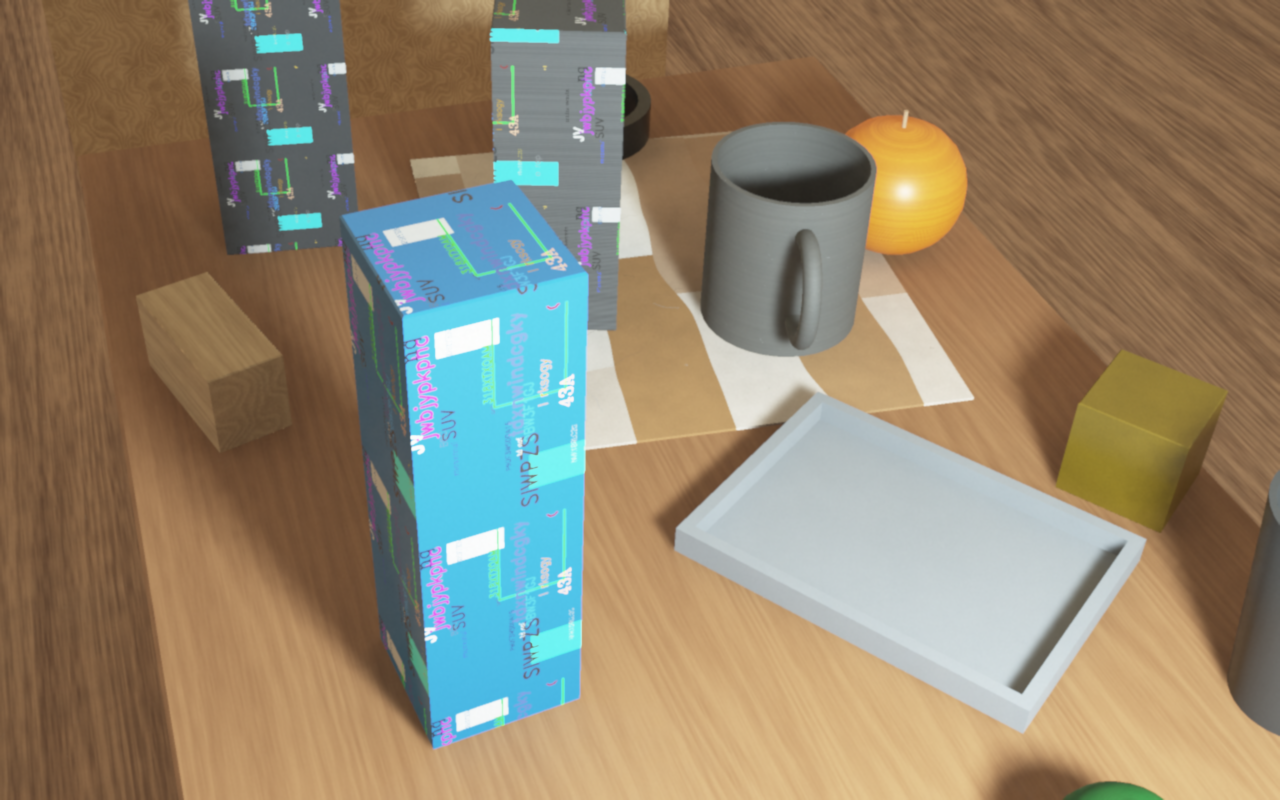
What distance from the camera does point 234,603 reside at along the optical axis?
689 mm

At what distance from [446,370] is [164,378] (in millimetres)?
339

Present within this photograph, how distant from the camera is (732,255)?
816 millimetres

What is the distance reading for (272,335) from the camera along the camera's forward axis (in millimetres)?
842

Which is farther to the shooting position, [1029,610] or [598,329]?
[598,329]

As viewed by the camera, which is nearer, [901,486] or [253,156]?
[901,486]

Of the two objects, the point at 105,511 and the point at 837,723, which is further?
the point at 105,511

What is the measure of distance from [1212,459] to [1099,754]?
1321 millimetres

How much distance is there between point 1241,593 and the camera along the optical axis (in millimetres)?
718

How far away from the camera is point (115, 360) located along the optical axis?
2.692ft

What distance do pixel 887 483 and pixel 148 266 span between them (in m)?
0.436

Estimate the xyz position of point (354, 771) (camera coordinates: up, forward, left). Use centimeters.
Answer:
(-14.8, 62.2, 11.4)

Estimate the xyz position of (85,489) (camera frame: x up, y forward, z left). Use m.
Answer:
(-0.100, 1.751, 0.622)

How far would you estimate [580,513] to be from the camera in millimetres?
587

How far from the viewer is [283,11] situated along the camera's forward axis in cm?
81.5

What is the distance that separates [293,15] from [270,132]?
0.070m

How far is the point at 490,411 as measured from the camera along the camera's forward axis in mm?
536
